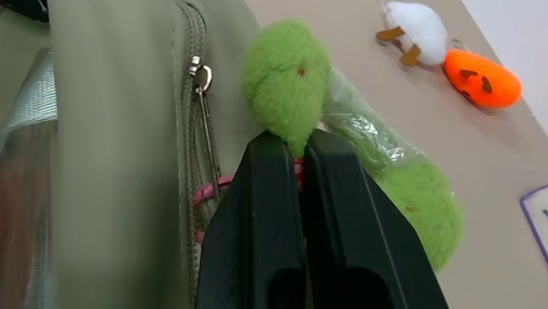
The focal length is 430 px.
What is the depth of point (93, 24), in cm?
10.9
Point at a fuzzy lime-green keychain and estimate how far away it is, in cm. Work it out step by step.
Location: (288, 82)
Opposite edges: (244, 75), (326, 96)
Size in the image = sqrt((326 - 244)^2 + (96 - 75)^2) = 85 px
Real size: about 1.9 cm
Distance = focal length * real size / size in the image = 430 * 1.9 / 85 = 9.6 cm
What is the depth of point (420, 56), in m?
0.469
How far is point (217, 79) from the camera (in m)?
0.114
